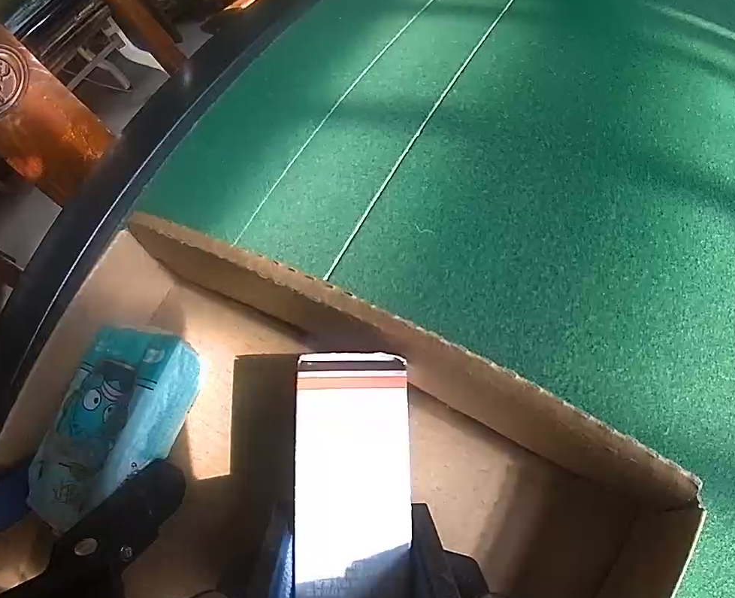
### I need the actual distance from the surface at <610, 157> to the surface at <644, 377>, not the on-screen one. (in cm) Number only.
9.5

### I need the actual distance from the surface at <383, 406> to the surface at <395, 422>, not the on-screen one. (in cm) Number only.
0.5

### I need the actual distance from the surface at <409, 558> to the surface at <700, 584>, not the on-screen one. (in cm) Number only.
9.6

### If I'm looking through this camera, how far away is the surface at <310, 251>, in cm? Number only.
17.8

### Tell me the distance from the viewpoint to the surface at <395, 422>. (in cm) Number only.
10.4

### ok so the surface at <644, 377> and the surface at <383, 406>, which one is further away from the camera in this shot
surface at <644, 377>

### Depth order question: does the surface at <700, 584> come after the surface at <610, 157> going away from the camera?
nope

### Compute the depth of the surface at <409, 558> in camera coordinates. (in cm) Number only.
9.0

